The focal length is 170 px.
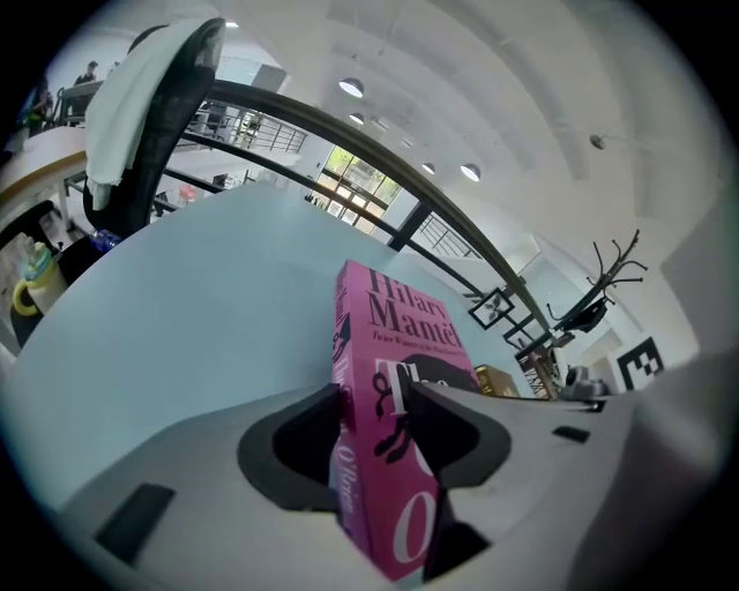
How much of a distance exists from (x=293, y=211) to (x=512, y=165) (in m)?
5.501

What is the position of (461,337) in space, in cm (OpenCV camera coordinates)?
(25.2, 11.6, 45.3)

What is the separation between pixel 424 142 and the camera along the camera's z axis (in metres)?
4.444

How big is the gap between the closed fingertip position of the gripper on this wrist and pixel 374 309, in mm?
58

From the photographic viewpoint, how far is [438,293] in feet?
1.923

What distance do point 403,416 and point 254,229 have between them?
355 mm

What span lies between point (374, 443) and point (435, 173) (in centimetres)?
716.6

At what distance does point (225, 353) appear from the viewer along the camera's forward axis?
0.133m

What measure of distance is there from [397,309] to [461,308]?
1.859ft

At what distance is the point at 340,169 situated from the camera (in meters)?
5.487

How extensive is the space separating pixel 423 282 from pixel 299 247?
16.14 inches

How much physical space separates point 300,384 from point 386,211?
721.8 centimetres

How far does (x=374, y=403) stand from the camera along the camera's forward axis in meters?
0.106

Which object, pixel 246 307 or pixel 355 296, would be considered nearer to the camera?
pixel 355 296

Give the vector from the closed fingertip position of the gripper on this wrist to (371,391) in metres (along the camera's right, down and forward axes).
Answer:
(-0.009, 0.011, -0.001)

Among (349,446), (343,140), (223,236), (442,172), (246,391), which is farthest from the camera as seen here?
(442,172)

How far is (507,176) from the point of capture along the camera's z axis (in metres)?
3.303

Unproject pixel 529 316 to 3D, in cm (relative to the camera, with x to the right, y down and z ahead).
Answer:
(135.2, 17.5, 119.1)

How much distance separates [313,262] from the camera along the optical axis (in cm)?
30.6

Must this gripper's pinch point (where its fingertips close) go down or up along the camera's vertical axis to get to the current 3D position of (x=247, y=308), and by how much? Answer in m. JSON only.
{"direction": "up", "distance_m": 0.039}

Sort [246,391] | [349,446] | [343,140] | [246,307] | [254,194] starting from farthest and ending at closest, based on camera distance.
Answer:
[343,140] > [254,194] > [246,307] > [246,391] > [349,446]

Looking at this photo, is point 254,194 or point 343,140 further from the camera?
point 343,140

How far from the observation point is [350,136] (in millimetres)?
439

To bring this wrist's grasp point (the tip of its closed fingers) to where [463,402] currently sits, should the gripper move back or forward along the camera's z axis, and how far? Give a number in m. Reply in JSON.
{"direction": "back", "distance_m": 0.039}

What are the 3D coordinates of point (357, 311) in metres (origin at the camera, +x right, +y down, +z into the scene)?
(-0.012, 0.012, 0.142)

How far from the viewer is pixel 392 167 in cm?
51.5
